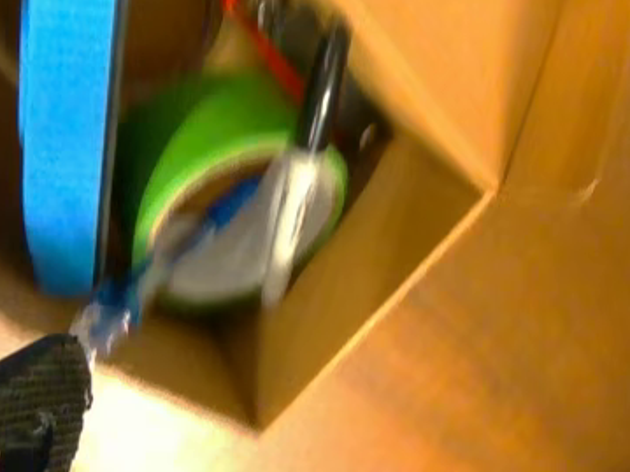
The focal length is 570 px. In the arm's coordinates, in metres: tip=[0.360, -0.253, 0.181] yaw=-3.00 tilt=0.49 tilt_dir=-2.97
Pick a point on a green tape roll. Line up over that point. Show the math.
Green tape roll: pixel (200, 139)
Going straight down, the gripper lands at: (187, 102)
Offset right in the image ~ 0.001 m
Offset up in the image ~ -0.008 m
Image right, in the arm's axes = (cos(yaw), sin(yaw)) = (cos(-3.00), sin(-3.00)) = (-0.990, -0.141)
Image up, in the arm's axes = (-sin(yaw), cos(yaw)) = (0.141, -0.990)
Move = offset right * image right + offset up * image up = 0.001 * (-0.990, -0.141) + (-0.008) * (0.141, -0.990) = (-0.002, 0.008) m
New position = tip + move = (0.360, -0.253) + (-0.002, 0.008) = (0.358, -0.245) m
Distance to move = sqrt((-0.002)**2 + 0.008**2) = 0.008 m
Lined up already (within 0.02 m)? 0.008 < 0.02, so yes
